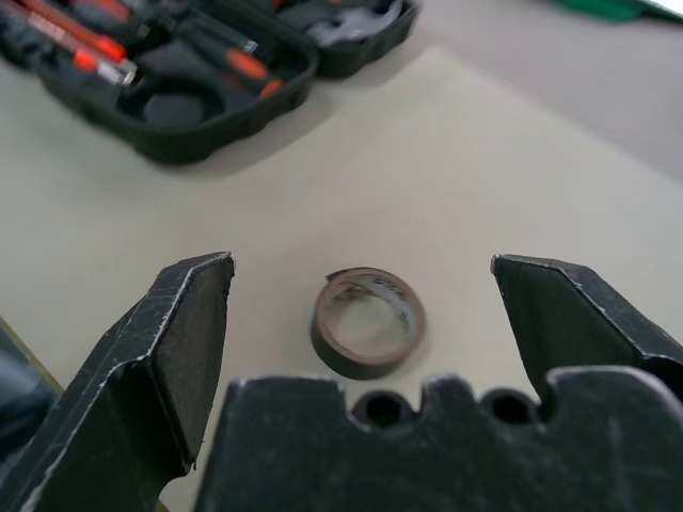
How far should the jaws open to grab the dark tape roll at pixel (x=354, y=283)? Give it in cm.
Approx. 5.1 centimeters
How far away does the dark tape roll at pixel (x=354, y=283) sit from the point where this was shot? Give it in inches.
Approx. 8.0 inches
